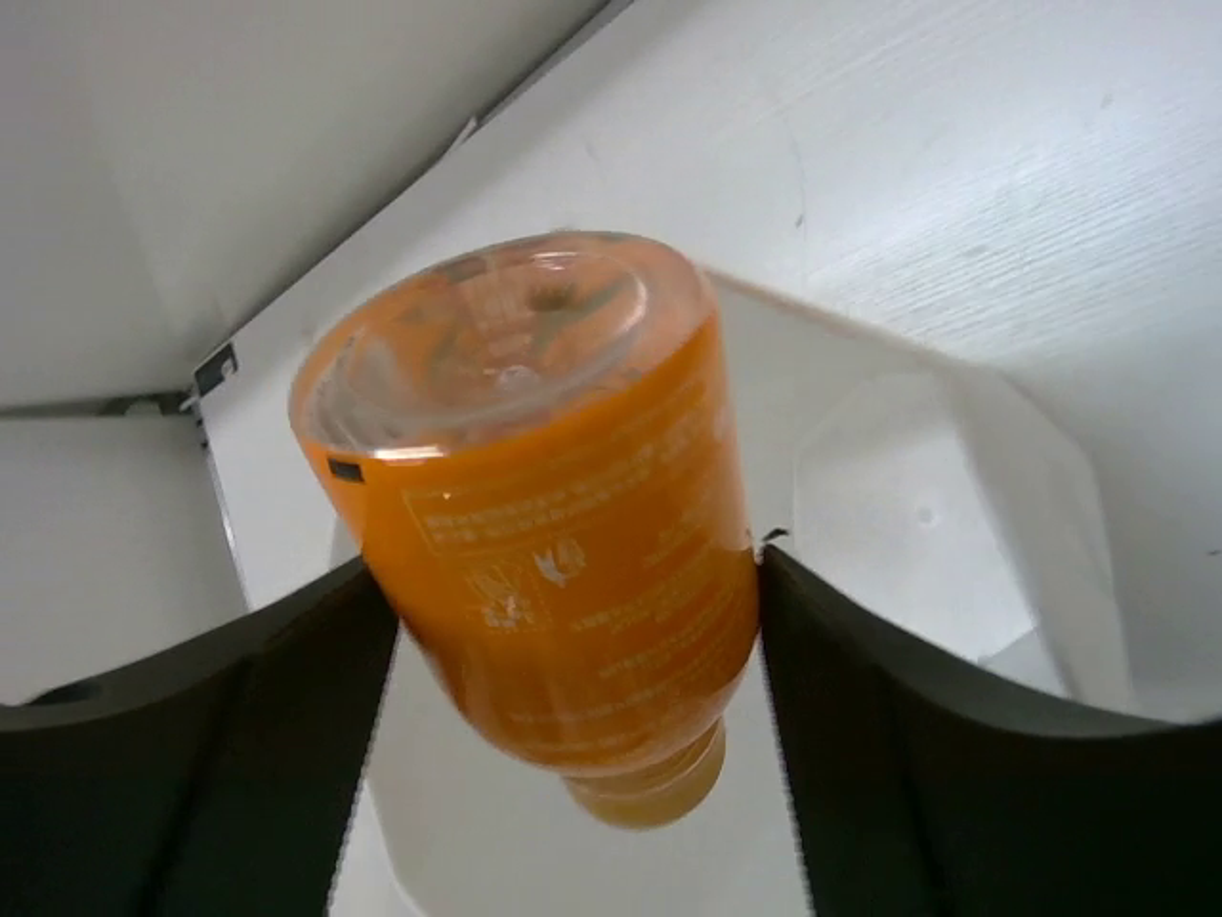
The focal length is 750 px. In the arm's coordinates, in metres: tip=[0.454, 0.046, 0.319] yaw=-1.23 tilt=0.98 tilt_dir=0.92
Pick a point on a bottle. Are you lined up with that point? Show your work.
Bottle: pixel (516, 421)
Going straight down, the gripper lands at: (970, 451)
Error right in the image ≈ 0.028 m (as if seen from straight overhead; perspective puts the point's pixel left of the landing spot)
Error up in the image ≈ 0.029 m
Image right, in the arm's axes = (cos(yaw), sin(yaw)) = (cos(-1.23), sin(-1.23)) = (0.334, -0.942)
Image up, in the arm's axes = (-sin(yaw), cos(yaw)) = (0.942, 0.334)
Move = error right * image right + error up * image up = 0.028 * (0.334, -0.942) + 0.029 * (0.942, 0.334) = (0.037, -0.017) m
Target = tip + move = (0.454, 0.046) + (0.037, -0.017) = (0.491, 0.029) m
Length of the move = sqrt(0.037^2 + (-0.017)^2) = 0.041 m
Lined up (within 0.02 m)? 0.041 >= 0.02, so no
